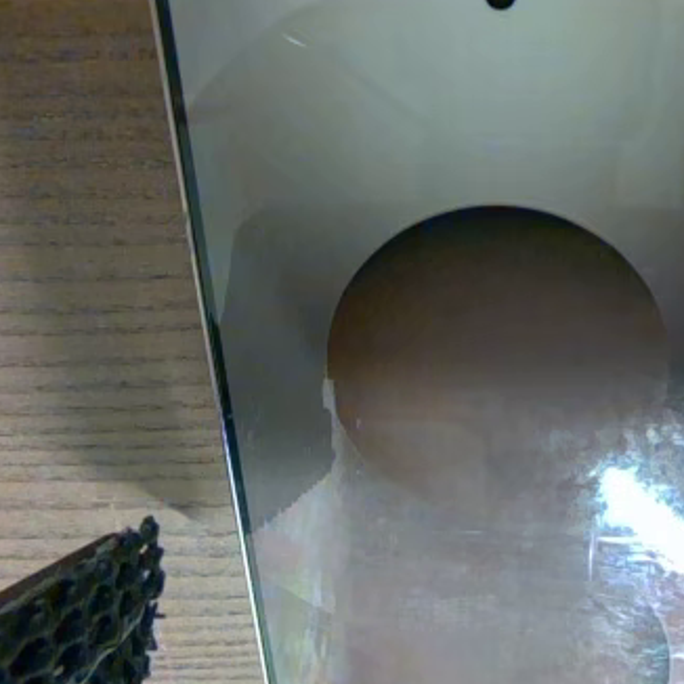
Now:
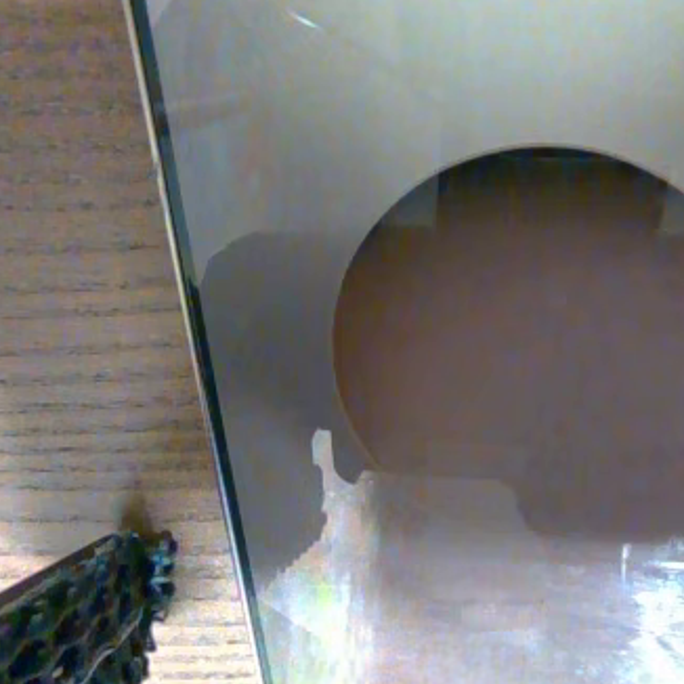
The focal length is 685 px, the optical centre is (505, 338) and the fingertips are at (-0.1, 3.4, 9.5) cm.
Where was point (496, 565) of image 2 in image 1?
[460, 540]
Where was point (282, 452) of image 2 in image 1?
[283, 445]
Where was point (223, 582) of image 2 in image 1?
[226, 560]
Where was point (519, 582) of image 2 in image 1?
[479, 554]
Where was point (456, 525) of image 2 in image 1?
[427, 505]
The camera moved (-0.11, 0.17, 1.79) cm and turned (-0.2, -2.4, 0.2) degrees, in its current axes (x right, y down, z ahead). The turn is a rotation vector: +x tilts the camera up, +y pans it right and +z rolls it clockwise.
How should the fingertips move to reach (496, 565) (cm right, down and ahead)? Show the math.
In image 1: (460, 540)
Lens distortion: small
With the camera's turn undone = (460, 540) rotated by (0.2, 2.4, -0.2) degrees = (489, 537)
Parallax in y = 537 - 565 = -28 px
Pixels from centre = 537 - 338 = 199 px
Depth = (focal length · move down - pixels from centre · move ahead) / parallax = (685 · 0.17 - 199 · 1.79) / (-28) = (116.45 - 356.21) / (-28) = -239.76 / (-28) = 8.6 cm
Right of the camera = (x - centre x) · depth / focal length = (496 - 505) · 8.6 / 685 = -0.1 cm
Down from the camera = (y - centre y) · depth / focal length = (565 - 338) · 8.6 / 685 = 2.8 cm
From the fingertips = (right, down, depth) - fingertips = (-0.1, 2.8, 8.6) - (-0.1, 3.4, 9.5) = (0.0, -0.6, -0.9) cm
If I closed now, would that point be between the fingertips? yes
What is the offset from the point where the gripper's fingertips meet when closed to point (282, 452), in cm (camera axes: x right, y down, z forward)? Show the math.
In image 1: (283, 445)
Lens distortion: small
With the camera's turn undone = (283, 445) rotated by (0.2, 2.4, -0.2) degrees = (315, 442)
Parallax in x = 315 - 282 = 33 px
Pixels from centre = 315 - 505 = -190 px
Depth = (focal length · move right - pixels from centre · move ahead) / parallax = (685 · (-0.11) - (-190) · 1.79) / 33 = (-75.35 - (-340.1)) / 33 = 264.75 / 33 = 8.0 cm
Right of the camera = (x - centre x) · depth / focal length = (282 - 505) · 8.0 / 685 = -2.6 cm
Down from the camera = (y - centre y) · depth / focal length = (452 - 338) · 8.0 / 685 = 1.3 cm
From the fingertips = (right, down, depth) - fingertips = (-2.6, 1.3, 8.0) - (-0.1, 3.4, 9.5) = (-2.5, -2.1, -1.5) cm
If I closed now, would that point be between the fingertips? no
